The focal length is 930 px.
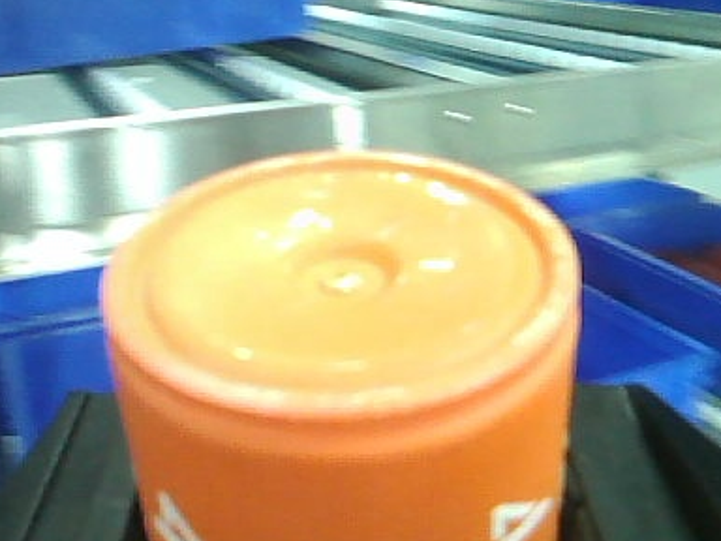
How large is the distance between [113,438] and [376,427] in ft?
0.14

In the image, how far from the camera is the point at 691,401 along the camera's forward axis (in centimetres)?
140.1

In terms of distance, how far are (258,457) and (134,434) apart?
0.02 meters

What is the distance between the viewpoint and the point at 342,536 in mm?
78

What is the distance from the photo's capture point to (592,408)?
104 millimetres

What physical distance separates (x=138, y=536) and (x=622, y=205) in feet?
6.74

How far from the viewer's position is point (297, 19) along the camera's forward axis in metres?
0.94

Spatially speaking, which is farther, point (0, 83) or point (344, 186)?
point (0, 83)

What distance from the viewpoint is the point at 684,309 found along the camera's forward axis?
1.70 metres

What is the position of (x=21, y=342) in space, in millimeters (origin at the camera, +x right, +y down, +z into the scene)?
(-593, 126, 1634)

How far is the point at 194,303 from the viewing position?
0.275 ft

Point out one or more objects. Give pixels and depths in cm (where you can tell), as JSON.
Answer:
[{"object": "orange capacitor", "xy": [340, 342], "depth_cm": 7.9}, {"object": "steel band", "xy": [102, 179]}]

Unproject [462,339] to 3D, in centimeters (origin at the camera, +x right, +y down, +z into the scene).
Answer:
(0.9, 0.6, 7.9)

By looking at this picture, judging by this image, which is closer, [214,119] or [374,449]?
[374,449]

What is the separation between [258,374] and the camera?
0.08m

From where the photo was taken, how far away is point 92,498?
0.10 meters

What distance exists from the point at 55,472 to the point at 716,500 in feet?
0.21

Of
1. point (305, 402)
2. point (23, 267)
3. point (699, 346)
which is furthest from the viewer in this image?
point (699, 346)
